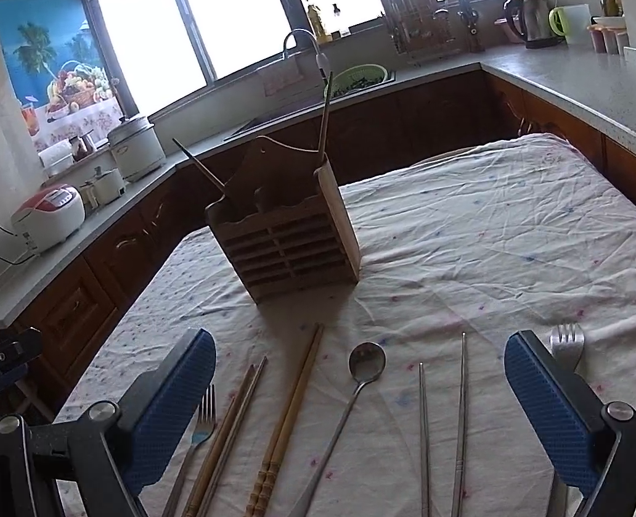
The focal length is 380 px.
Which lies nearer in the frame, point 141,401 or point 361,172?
point 141,401

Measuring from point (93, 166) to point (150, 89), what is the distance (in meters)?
0.80

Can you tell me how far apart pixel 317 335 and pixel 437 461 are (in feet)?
0.63

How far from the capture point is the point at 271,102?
6.553 ft

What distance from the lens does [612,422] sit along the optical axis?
5.8 cm

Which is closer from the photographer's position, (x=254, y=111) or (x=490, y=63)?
(x=490, y=63)

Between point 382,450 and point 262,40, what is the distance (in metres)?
2.31

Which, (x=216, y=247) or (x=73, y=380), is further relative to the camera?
(x=73, y=380)

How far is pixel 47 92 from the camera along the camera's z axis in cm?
165.1

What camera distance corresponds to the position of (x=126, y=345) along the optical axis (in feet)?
1.72

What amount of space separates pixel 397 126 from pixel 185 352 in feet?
4.84

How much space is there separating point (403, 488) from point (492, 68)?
1246 millimetres

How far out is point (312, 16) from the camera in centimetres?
171.1

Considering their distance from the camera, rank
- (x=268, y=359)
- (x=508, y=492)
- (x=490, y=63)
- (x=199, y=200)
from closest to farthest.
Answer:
(x=508, y=492), (x=268, y=359), (x=490, y=63), (x=199, y=200)

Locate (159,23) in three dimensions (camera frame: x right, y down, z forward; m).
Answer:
(-1.099, -1.508, 2.010)

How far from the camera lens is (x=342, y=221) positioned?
0.45m

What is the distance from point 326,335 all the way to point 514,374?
0.29 m

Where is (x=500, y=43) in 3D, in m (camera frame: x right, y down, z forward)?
(0.872, -1.040, 1.476)

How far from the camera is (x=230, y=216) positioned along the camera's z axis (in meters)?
0.47

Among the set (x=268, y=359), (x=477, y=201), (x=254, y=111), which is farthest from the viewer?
(x=254, y=111)

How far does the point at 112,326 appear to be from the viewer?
1.21m

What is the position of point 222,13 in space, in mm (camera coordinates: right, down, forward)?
(-633, -1489, 1946)

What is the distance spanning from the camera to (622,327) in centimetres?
22.8
